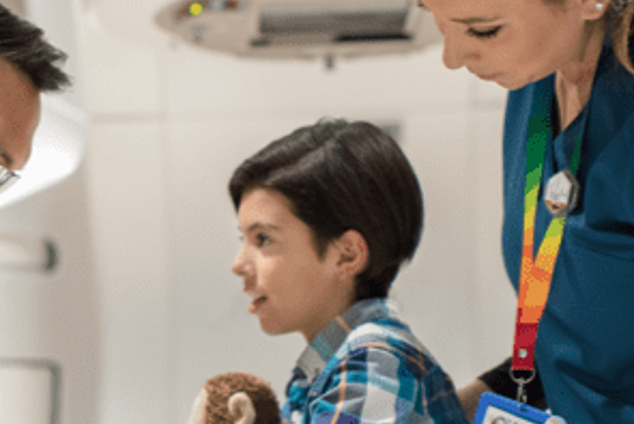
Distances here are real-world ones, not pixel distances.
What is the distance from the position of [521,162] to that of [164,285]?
0.94 metres

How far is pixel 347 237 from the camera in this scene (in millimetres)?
1439

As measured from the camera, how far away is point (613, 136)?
1.05 meters

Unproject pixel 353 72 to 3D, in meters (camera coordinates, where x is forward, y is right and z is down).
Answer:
(2.01, 0.07, -0.26)

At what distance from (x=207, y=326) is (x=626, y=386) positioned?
1.04 meters

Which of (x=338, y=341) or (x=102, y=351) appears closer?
(x=338, y=341)

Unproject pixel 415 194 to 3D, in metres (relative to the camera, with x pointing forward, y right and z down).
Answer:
(1.50, 0.14, -0.02)

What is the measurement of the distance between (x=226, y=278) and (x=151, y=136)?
11.9 inches

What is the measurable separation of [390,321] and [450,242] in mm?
665

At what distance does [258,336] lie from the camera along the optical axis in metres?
1.98

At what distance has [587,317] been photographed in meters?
1.08

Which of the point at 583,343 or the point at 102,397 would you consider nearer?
the point at 583,343

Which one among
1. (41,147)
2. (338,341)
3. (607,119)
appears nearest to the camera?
(607,119)

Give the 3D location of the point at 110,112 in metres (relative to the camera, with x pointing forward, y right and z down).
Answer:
(1.98, -0.39, -0.19)

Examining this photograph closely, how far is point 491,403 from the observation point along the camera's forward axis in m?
1.15

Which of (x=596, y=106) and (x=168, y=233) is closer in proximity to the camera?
(x=596, y=106)

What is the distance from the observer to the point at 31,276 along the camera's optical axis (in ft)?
6.60

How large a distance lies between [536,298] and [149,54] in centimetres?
105

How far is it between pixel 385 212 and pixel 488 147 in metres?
0.62

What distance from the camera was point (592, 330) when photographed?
42.6 inches

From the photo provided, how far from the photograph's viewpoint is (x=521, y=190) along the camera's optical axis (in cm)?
123

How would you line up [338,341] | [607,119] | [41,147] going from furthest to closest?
[41,147]
[338,341]
[607,119]

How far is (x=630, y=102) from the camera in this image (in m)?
1.05
